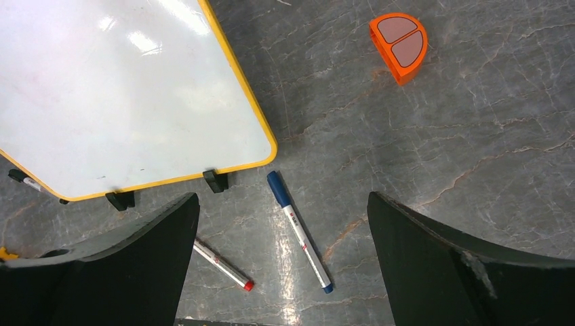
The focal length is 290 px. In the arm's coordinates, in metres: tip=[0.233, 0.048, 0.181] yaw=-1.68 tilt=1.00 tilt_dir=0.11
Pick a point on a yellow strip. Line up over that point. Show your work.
Yellow strip: pixel (214, 24)
Spot straight below the gripper: (339, 192)
Error right in the image: about -0.070 m
Error up in the image: about 0.129 m
Image right, in the arm's axes = (cos(yaw), sin(yaw)) = (cos(-1.68), sin(-1.68)) = (-0.109, -0.994)
Image up, in the arm's axes = (-sin(yaw), cos(yaw)) = (0.994, -0.109)
Move = error right * image right + error up * image up = -0.070 * (-0.109, -0.994) + 0.129 * (0.994, -0.109) = (0.136, 0.056) m
Goal = tip + move = (0.233, 0.048) + (0.136, 0.056) = (0.369, 0.104) m
Distance to move = sqrt(0.136^2 + 0.056^2) = 0.147 m
Lined up before moving (within 0.02 m)? 0.147 >= 0.02, so no
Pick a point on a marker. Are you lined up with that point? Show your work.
Marker: pixel (274, 181)
Spot straight below the gripper: (339, 192)
Error right in the image: about -0.071 m
Error up in the image: about 0.012 m
Image right, in the arm's axes = (cos(yaw), sin(yaw)) = (cos(-1.68), sin(-1.68)) = (-0.109, -0.994)
Image up, in the arm's axes = (-sin(yaw), cos(yaw)) = (0.994, -0.109)
Move = error right * image right + error up * image up = -0.071 * (-0.109, -0.994) + 0.012 * (0.994, -0.109) = (0.020, 0.069) m
Goal = tip + move = (0.233, 0.048) + (0.020, 0.069) = (0.253, 0.117) m
Distance to move = sqrt(0.020^2 + 0.069^2) = 0.072 m
Lined up (within 0.02 m)? 0.072 >= 0.02, so no
